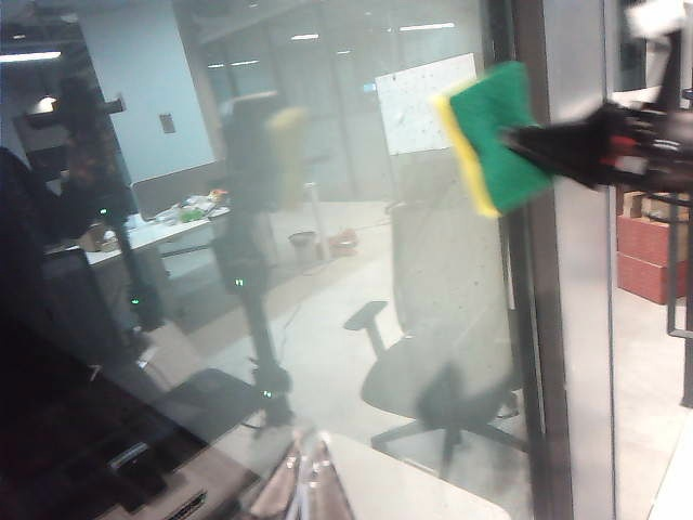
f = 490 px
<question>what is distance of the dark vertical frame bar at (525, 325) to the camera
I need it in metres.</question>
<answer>Maybe 0.816 metres.</answer>
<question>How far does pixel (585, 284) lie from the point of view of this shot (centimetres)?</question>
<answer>Estimated at 83.0 centimetres.</answer>
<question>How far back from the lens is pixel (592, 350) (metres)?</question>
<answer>The depth is 0.889 metres.</answer>
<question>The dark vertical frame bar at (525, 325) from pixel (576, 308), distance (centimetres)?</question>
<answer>I get 8.6 centimetres.</answer>
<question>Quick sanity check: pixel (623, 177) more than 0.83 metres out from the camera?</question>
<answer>Nope.</answer>
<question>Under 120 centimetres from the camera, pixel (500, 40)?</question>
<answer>Yep.</answer>
